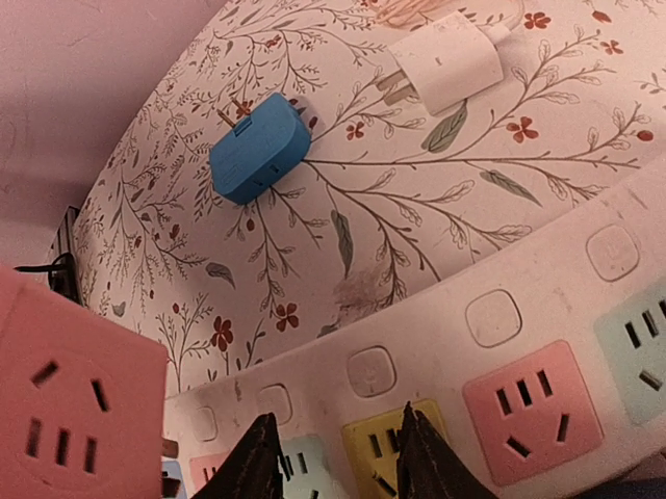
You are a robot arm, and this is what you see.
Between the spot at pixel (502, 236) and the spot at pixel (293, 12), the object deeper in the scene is the spot at pixel (293, 12).
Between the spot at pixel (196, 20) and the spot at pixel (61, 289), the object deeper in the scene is the spot at pixel (196, 20).
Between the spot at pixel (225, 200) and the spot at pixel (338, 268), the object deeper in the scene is the spot at pixel (225, 200).
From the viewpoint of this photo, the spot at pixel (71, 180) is 42 cm away.
